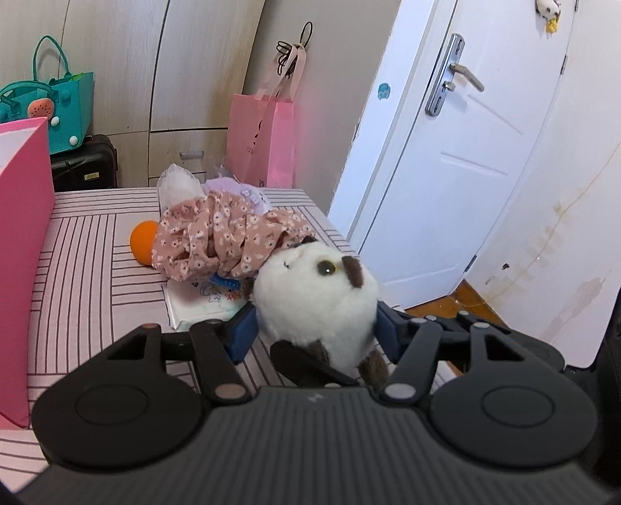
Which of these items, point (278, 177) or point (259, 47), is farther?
point (259, 47)

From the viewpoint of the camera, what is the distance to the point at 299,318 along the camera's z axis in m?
0.129

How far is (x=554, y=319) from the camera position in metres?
0.956

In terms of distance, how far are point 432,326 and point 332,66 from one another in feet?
2.187

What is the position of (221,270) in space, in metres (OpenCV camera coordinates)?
(-0.059, 0.020, 0.180)

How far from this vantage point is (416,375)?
67 millimetres

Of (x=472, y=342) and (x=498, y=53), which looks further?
(x=498, y=53)

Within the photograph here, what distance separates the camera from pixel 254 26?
0.834 m

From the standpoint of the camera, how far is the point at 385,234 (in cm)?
82.0

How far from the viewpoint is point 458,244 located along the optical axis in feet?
3.635

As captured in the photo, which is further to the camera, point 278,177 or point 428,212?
point 428,212

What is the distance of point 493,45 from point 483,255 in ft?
3.352

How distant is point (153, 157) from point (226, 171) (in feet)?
0.966

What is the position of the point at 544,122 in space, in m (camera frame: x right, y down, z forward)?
(1.007, -0.511, 0.889)

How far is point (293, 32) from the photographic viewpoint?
2.357ft

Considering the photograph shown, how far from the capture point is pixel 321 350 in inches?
4.97

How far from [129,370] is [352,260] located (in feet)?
0.352

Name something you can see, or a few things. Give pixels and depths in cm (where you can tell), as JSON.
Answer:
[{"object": "tall pink box", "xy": [23, 249]}, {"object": "crumpled pink floral cloth", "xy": [221, 242], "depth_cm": 17.2}, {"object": "orange ball", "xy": [143, 247], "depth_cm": 21.4}]
